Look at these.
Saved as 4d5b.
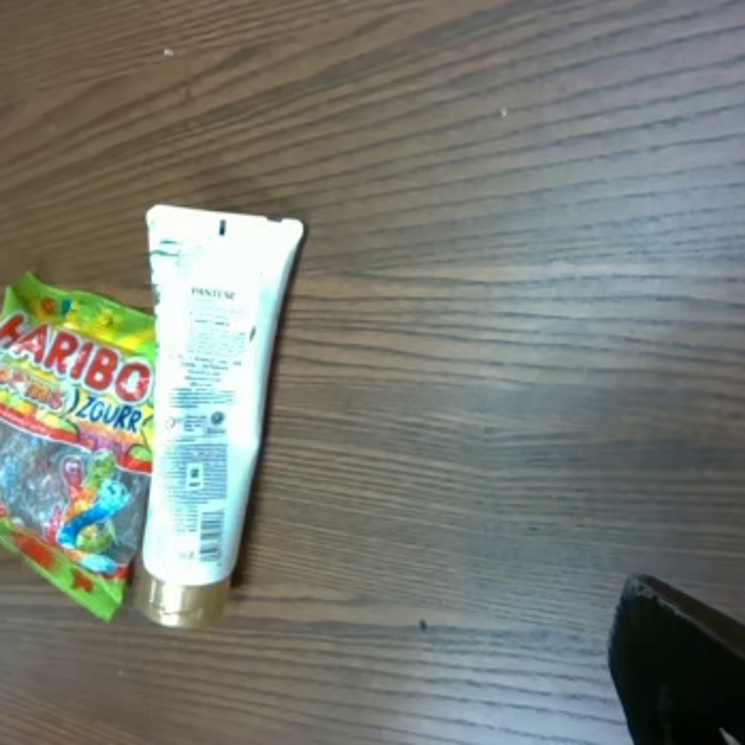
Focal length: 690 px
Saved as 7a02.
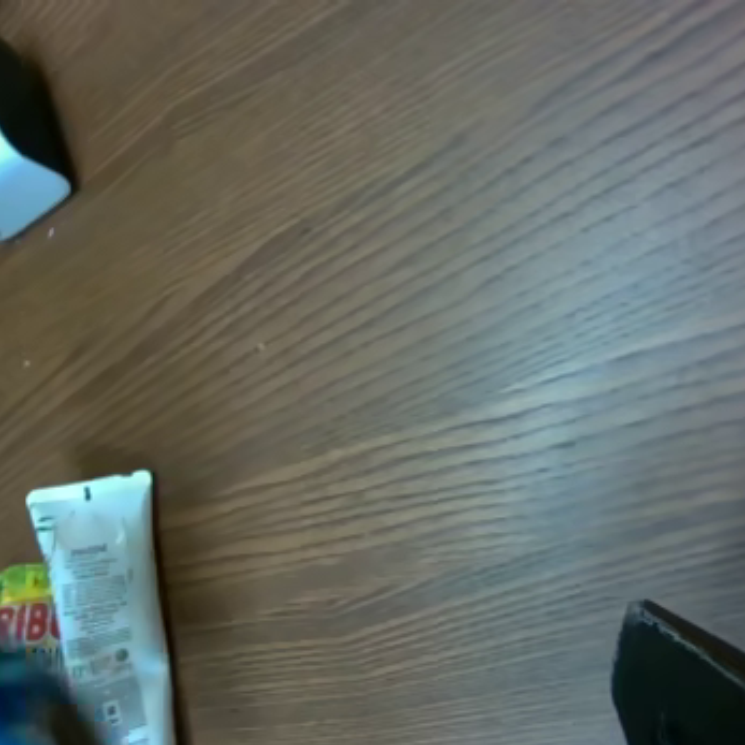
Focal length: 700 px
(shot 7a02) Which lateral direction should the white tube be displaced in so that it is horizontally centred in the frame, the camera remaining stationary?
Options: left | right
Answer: right
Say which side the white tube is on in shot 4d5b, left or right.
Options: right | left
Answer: left
